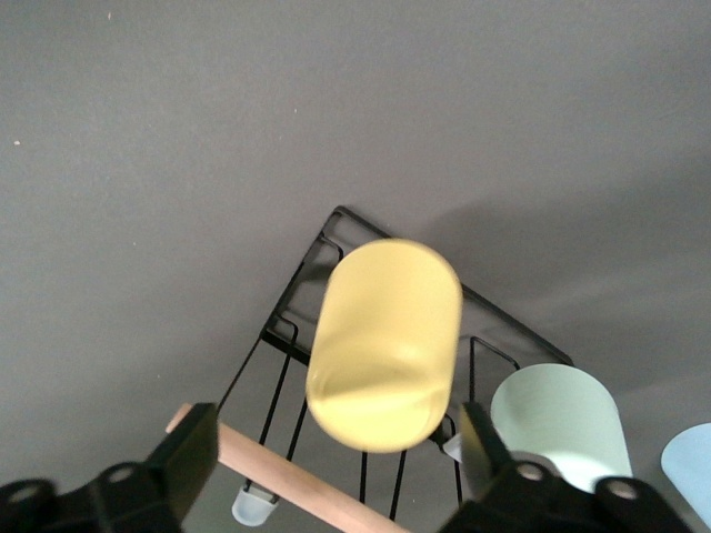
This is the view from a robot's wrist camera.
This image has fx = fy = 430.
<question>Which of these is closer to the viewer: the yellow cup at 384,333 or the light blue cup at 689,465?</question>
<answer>The yellow cup.</answer>
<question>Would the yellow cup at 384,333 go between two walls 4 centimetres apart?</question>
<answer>No.</answer>
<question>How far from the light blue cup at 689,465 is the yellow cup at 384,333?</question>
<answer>33.1 centimetres.</answer>
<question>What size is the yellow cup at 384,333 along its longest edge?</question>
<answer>9.9 centimetres.</answer>
